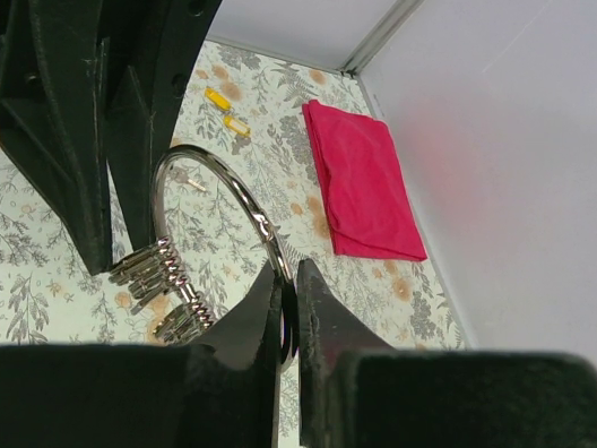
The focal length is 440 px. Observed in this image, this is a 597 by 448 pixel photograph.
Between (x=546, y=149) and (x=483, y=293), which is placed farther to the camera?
(x=483, y=293)

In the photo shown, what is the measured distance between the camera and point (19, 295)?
43.6cm

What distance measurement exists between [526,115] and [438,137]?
6.75 inches

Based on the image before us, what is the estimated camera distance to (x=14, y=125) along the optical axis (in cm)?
18.6

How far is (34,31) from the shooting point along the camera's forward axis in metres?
0.137

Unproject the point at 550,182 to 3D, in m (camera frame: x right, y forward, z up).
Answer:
(0.394, 0.691, 0.065)

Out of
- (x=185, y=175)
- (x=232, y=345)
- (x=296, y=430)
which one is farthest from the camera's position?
(x=185, y=175)

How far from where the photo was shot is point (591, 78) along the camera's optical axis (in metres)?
0.641

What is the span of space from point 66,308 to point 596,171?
0.716 metres

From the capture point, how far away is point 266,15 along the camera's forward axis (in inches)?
33.13

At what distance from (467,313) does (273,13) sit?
0.672 m

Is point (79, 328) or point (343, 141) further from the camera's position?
point (343, 141)

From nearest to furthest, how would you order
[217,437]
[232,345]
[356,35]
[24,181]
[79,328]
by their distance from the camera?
[217,437] → [232,345] → [79,328] → [24,181] → [356,35]

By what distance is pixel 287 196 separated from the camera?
0.703 meters

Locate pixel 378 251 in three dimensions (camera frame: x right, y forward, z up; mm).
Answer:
(134, 749, -46)

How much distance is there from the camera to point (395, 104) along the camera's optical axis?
3.081 feet

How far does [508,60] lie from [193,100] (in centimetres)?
52.8

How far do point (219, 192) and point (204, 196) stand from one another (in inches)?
1.03

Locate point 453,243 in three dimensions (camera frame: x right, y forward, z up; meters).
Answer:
(0.290, 0.830, -0.037)

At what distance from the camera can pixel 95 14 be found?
142 millimetres

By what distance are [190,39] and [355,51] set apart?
0.905m

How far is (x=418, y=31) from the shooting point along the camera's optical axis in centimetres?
88.7
